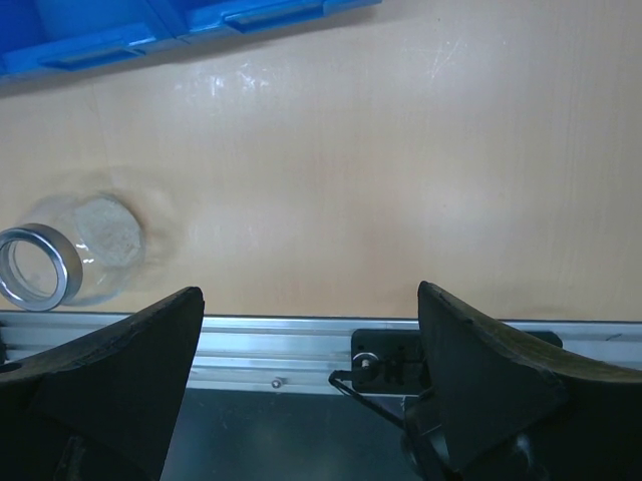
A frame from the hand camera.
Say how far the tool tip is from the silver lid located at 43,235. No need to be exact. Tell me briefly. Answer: 248 millimeters, roughly.
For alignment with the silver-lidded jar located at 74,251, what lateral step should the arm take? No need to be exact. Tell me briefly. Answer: 186 millimeters left, more or less.
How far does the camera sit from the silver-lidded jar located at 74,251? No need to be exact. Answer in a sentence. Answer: I'd estimate 302 millimeters.
